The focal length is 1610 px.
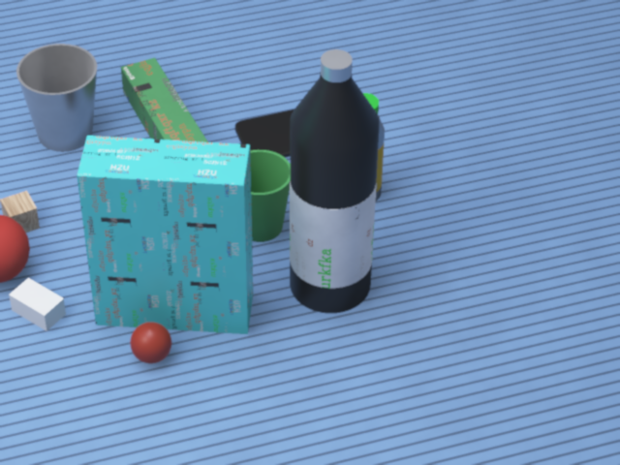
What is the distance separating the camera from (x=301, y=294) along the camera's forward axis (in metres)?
1.71

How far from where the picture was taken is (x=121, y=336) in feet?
5.54

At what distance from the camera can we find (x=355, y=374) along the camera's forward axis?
1.66m

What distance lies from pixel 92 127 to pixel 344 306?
1.326 feet

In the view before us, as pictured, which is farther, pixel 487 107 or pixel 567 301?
pixel 487 107

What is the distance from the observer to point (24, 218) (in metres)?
1.78

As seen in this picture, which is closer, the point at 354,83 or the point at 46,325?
the point at 354,83

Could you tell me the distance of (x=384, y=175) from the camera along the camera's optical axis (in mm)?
1868

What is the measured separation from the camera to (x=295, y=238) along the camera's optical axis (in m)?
1.67

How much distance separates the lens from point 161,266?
5.344 feet

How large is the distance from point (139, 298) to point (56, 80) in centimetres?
36.3

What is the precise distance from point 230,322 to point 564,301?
0.36m

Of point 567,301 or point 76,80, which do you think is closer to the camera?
point 567,301

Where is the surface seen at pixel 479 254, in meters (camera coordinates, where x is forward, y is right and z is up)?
(1.780, 0.187, -0.024)

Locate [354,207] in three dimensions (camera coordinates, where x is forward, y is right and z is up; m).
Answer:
(1.611, 0.044, 0.025)

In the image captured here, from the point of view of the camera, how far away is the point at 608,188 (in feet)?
6.09

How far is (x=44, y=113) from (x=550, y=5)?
68.9cm
